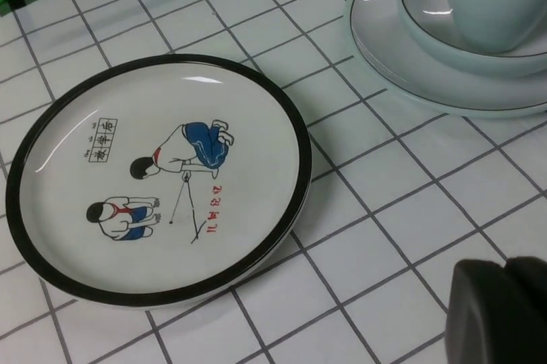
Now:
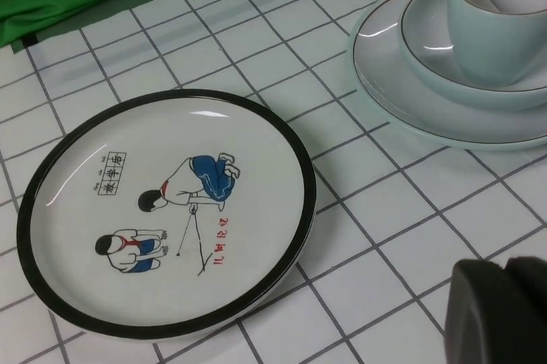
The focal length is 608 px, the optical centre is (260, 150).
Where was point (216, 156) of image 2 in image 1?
[209, 123]
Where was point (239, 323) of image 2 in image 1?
[232, 291]
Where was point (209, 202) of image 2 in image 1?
[202, 170]
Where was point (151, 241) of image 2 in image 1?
[143, 209]
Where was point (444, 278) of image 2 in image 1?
[439, 248]
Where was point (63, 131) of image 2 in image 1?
[52, 96]
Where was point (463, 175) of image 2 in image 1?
[460, 143]
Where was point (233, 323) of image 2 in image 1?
[226, 291]
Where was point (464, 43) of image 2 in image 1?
[462, 6]
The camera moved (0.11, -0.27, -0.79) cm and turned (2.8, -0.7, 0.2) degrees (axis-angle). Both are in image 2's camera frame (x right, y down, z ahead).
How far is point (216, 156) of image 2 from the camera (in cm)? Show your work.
In image 1: (209, 123)
Lens distortion: small
With the camera's turn undone = (209, 123) rotated by (-2.8, 0.7, -0.2) degrees = (216, 153)
Shift in y = 153 - 156 = -3 px, too small to triangulate
Depth by eye ≈ 41.9 cm
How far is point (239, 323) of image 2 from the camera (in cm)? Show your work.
In image 1: (232, 291)
Lens distortion: small
With the camera's turn undone = (232, 291) rotated by (-2.8, 0.7, -0.2) degrees = (240, 323)
Shift in x = 240 - 239 = 1 px, too small to triangulate
Depth by eye ≈ 34.8 cm
